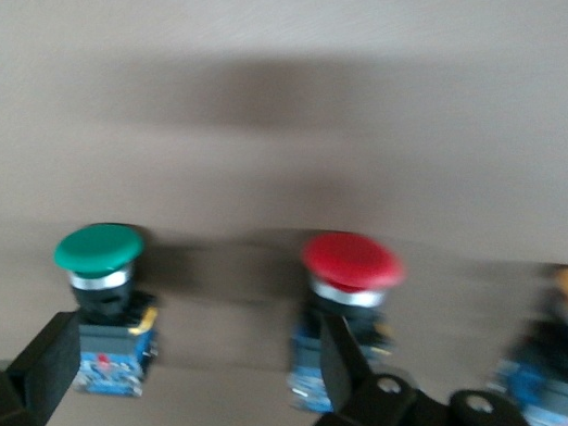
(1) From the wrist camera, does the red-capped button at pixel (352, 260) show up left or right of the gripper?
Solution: The answer is right.
